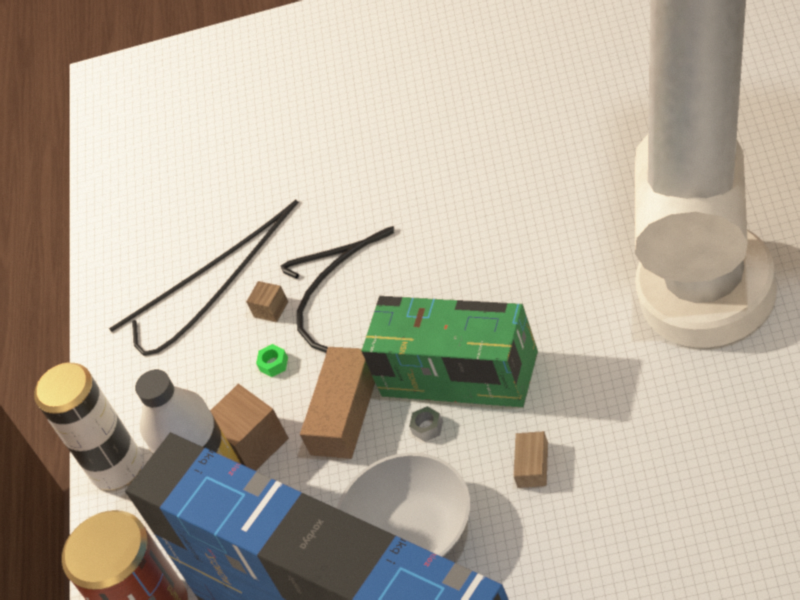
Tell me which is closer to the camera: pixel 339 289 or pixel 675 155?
pixel 675 155

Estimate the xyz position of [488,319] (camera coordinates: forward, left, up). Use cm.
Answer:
(161.9, -7.7, -1.7)

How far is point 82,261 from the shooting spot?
1888 millimetres

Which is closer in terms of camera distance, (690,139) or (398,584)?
(398,584)

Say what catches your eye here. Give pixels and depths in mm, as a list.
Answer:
- nut [273,366]: 1724 mm

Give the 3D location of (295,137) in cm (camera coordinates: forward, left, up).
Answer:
(192.1, 10.8, 16.8)

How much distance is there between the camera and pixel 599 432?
160.6 centimetres

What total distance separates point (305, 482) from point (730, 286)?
410 mm

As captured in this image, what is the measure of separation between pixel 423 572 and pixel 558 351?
1.298ft

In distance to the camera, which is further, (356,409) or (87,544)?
(356,409)

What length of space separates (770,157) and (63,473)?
1.365 m

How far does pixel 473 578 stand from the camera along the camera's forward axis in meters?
1.312

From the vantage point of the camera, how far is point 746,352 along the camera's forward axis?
1.619 m

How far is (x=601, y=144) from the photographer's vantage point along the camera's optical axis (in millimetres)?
1810

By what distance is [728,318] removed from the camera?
5.260 ft

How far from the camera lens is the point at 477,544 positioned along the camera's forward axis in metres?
1.567

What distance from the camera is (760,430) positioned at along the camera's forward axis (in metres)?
1.567

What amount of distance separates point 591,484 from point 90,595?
42.7cm
